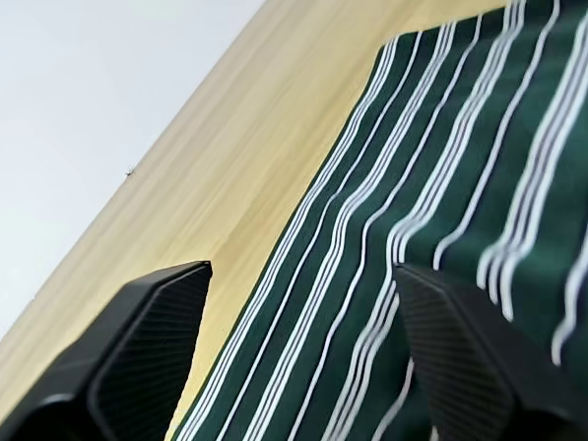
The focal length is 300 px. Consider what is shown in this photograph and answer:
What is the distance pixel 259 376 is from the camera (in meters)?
0.139

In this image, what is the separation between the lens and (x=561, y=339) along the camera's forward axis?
83 millimetres

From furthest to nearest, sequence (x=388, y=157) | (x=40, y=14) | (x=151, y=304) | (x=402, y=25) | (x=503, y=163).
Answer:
(x=40, y=14) > (x=402, y=25) > (x=388, y=157) > (x=503, y=163) > (x=151, y=304)

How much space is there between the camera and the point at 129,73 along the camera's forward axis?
0.582 m

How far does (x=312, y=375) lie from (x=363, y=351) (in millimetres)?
26

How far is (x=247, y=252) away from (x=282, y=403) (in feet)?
0.329

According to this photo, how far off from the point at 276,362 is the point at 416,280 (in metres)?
0.088

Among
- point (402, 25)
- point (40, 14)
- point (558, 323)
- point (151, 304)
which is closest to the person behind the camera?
point (151, 304)

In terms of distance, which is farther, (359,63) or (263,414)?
(359,63)

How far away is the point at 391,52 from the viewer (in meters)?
0.227

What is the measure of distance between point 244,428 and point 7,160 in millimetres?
637

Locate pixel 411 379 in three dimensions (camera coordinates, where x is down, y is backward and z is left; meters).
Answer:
(0.054, -0.099, -0.040)

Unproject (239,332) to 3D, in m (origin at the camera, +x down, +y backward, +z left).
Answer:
(0.063, -0.163, 0.030)

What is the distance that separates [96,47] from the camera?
0.544 meters

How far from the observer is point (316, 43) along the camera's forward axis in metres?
0.352

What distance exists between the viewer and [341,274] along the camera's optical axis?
0.143 m

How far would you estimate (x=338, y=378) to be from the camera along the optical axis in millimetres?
116

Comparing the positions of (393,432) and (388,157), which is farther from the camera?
(388,157)

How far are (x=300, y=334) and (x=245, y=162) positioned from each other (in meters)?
0.196

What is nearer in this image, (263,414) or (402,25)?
(263,414)

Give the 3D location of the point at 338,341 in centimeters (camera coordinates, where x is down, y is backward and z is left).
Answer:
(5.2, -12.4, -1.9)

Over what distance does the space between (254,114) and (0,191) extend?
0.499 m

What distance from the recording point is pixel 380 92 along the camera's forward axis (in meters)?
0.211
